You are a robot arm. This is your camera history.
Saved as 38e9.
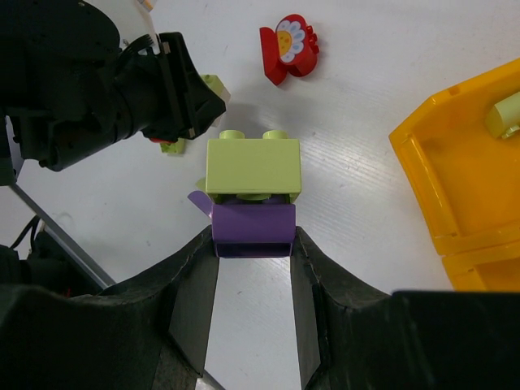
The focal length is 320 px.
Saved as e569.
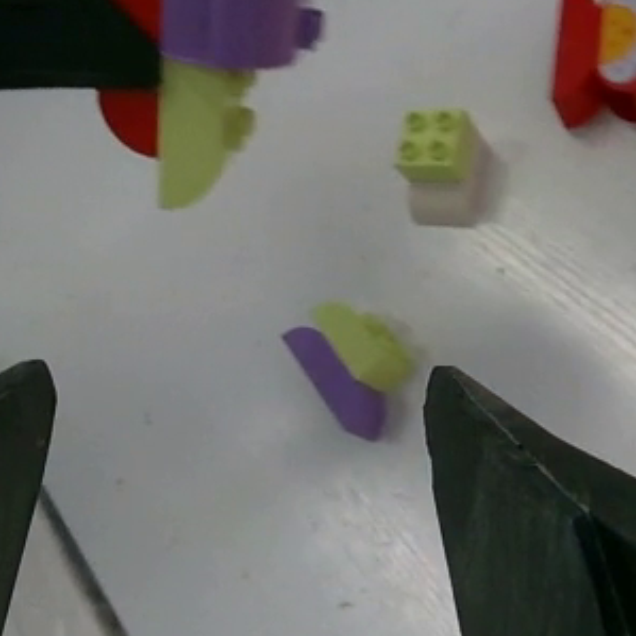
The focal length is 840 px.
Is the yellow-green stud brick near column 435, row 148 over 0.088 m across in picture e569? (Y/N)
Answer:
N.
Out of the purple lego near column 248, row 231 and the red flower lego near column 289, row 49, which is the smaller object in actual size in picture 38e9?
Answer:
The purple lego.
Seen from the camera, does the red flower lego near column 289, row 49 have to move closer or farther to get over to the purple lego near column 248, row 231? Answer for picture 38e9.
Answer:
Closer.
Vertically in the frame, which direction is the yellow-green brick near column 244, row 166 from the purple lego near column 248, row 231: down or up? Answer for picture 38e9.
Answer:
Up.
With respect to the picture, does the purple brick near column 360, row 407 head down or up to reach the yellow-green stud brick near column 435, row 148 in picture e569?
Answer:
Up.
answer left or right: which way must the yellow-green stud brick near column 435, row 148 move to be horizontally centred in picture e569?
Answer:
Left.
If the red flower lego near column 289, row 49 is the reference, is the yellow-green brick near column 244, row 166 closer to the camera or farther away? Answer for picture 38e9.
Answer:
Closer.
